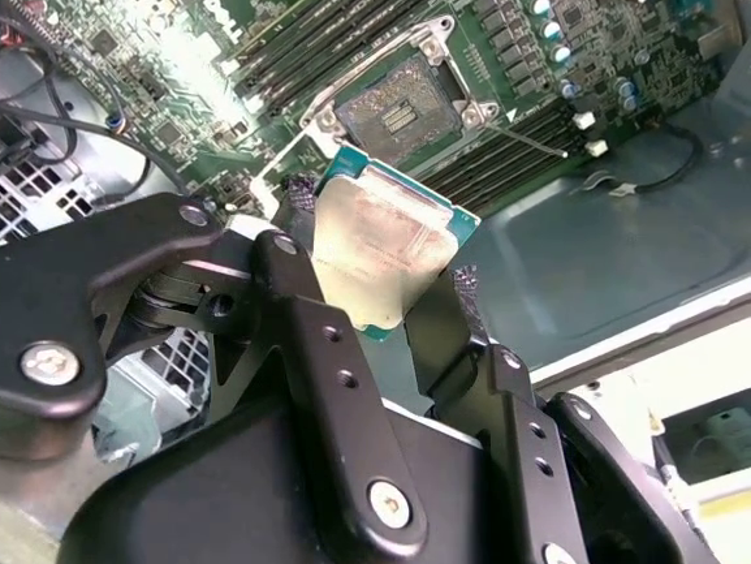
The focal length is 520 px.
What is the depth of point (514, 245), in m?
0.311
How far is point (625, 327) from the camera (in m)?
0.214
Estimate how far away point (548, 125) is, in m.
0.305
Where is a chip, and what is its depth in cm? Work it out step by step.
Position in the image: (380, 248)
Edges: (313, 210), (433, 282)
Size in pixels = √((433 − 313)² + (282 − 210)²) = 140 px
True size ≈ 4.1 cm
Distance = focal length × true size / size in pixels = 520 × 4.1 / 140 = 15.2 cm
